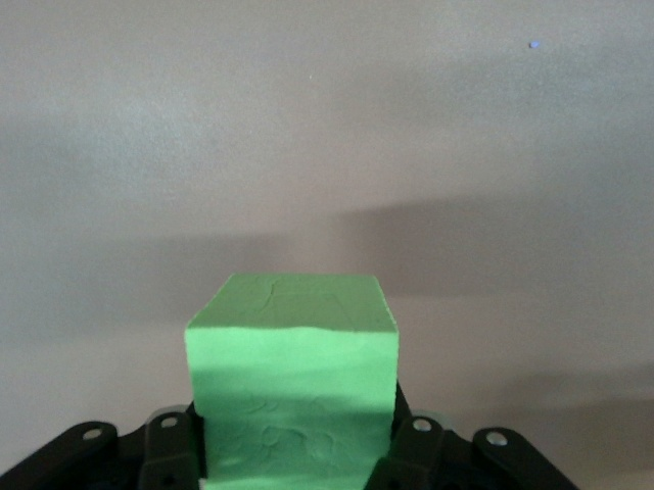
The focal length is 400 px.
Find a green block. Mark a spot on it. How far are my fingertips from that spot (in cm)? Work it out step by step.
Where the fingertips would meet: at (305, 398), depth ≈ 16.4 cm
Green block: at (291, 352), depth ≈ 10.8 cm
Forward = object depth − fingertip depth = 10.8 − 16.4 = -5.6 cm
Right of the fingertips ≈ 0.0 cm
Down from the fingertips ≈ -3.4 cm
Straight-line distance = √(forward² + right² + down²) = √((-5.6)² + 0.0² + (-3.4)²) = 6.6 cm
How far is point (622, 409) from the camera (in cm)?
31.2
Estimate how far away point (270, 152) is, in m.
0.252
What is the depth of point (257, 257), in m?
0.275
